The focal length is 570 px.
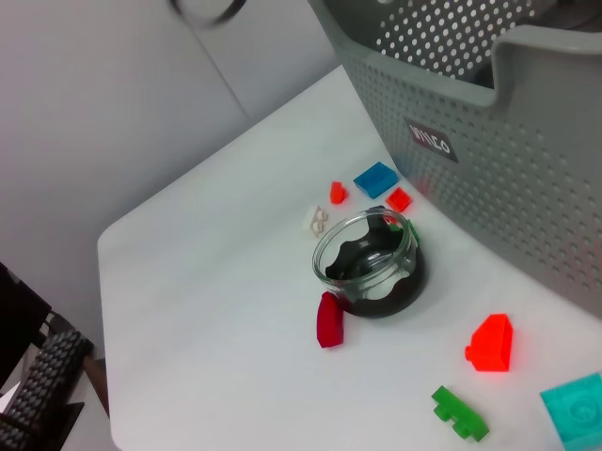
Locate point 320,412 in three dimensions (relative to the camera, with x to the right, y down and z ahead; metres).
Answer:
(0.009, 0.123, 0.381)

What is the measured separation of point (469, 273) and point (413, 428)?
119 millimetres

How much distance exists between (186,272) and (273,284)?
0.133 metres

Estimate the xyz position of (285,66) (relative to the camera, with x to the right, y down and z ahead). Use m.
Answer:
(-0.030, -0.231, 0.813)

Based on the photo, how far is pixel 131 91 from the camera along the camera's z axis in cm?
75.7

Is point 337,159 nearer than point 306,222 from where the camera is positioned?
No

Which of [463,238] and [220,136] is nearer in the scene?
[463,238]

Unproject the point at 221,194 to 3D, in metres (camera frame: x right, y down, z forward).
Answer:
(-0.104, -0.041, 0.695)

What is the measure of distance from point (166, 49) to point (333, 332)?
0.503 metres

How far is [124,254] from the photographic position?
70.7cm

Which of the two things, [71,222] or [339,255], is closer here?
[339,255]

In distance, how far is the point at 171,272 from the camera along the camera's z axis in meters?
0.619

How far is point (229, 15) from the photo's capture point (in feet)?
2.488

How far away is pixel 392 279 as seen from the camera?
0.384 m

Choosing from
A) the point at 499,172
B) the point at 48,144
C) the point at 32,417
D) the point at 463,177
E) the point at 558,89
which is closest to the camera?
the point at 558,89

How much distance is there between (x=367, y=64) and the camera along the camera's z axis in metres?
0.351

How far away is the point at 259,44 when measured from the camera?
788mm

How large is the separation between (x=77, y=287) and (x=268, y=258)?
44.9cm

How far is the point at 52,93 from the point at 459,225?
55.2 centimetres

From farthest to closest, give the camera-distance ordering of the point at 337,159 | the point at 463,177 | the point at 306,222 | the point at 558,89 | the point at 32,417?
the point at 32,417 > the point at 337,159 > the point at 306,222 > the point at 463,177 > the point at 558,89

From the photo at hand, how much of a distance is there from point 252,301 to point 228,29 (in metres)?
0.424

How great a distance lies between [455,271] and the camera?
41.0cm

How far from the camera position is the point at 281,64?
811 millimetres
